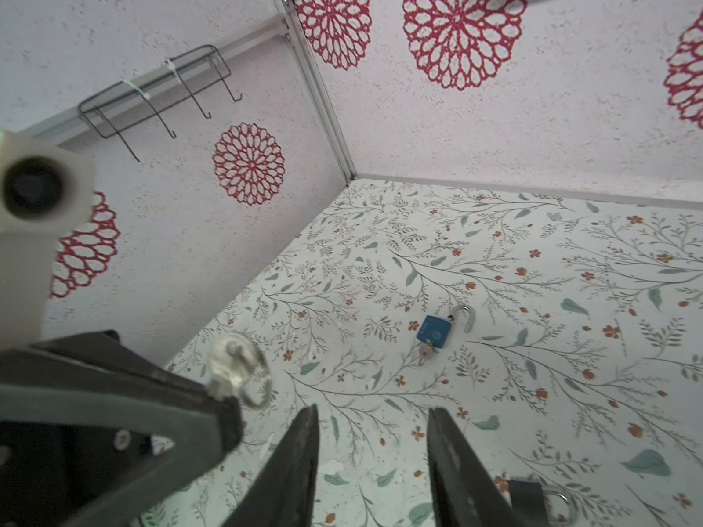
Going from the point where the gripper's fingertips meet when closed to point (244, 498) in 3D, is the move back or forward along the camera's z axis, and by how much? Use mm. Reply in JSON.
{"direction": "back", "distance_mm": 32}

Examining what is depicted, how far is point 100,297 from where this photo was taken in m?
0.57

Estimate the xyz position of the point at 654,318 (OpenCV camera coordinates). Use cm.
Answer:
(34.7, 5.9, 31.0)

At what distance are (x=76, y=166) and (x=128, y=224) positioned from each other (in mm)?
531

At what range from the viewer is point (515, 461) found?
28.1 cm

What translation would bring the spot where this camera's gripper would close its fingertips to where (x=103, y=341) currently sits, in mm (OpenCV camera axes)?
(-102, -20, 27)

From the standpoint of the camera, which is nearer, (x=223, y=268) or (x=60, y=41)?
(x=60, y=41)

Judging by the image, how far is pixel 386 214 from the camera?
0.65 m

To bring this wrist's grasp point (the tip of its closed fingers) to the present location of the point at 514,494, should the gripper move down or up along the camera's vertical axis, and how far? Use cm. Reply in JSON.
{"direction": "down", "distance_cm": 14.7}

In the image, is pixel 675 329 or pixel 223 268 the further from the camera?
pixel 223 268

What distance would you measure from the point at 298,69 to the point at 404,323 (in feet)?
2.08

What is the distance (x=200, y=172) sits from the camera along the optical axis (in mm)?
631

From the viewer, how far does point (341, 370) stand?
1.407ft

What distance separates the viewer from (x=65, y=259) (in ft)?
1.72

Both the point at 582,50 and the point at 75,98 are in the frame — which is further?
the point at 75,98

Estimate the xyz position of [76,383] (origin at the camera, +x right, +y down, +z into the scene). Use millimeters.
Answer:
(-81, 33, 95)

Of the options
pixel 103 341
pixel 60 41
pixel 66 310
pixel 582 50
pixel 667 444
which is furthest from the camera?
pixel 66 310

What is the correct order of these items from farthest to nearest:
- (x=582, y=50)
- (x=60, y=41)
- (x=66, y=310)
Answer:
(x=66, y=310)
(x=60, y=41)
(x=582, y=50)

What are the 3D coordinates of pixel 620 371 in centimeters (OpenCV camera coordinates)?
(28.6, 10.7, 29.2)

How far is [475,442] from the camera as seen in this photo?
30.5 centimetres

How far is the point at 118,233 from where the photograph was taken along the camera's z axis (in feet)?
1.84

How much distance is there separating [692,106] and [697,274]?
0.21 meters

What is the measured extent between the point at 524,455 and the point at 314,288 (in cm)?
40.2

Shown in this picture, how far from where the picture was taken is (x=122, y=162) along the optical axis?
0.54m

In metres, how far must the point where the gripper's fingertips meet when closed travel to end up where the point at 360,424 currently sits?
0.30

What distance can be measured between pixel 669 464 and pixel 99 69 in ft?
2.79

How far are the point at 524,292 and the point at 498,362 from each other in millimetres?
109
